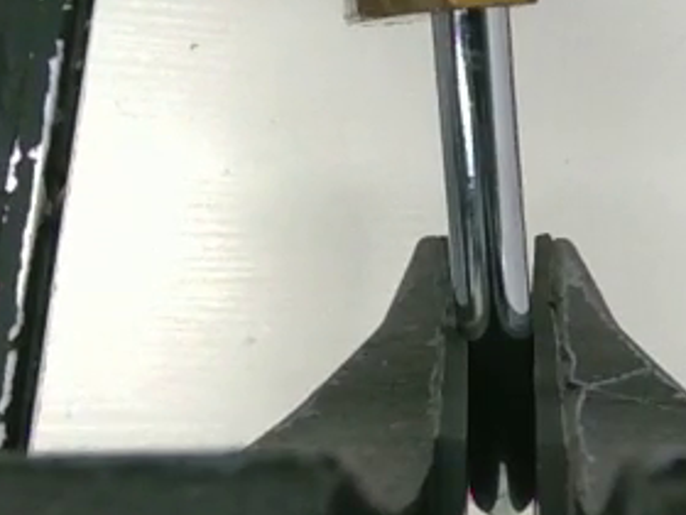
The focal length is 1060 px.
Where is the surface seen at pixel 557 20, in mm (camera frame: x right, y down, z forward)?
(76, -84, 364)

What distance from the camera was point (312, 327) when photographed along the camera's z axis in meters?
0.334

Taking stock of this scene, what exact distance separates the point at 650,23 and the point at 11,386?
0.783 feet

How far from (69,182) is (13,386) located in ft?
0.205

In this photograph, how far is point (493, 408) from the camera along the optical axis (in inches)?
3.48

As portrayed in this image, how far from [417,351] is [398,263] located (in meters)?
0.238

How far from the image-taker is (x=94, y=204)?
342 millimetres

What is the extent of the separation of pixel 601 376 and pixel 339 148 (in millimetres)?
262

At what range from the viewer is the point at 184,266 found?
33.8 centimetres

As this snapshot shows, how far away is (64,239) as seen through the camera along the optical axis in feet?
1.111

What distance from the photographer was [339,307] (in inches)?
13.22

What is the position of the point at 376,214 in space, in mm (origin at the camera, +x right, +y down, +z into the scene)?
(12, -14, 344)

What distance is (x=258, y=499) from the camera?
0.036 m

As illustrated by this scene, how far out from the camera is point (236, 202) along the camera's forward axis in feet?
1.126

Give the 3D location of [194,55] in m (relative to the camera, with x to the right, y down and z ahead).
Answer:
(-0.047, -0.067, 0.356)

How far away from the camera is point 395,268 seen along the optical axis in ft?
1.114
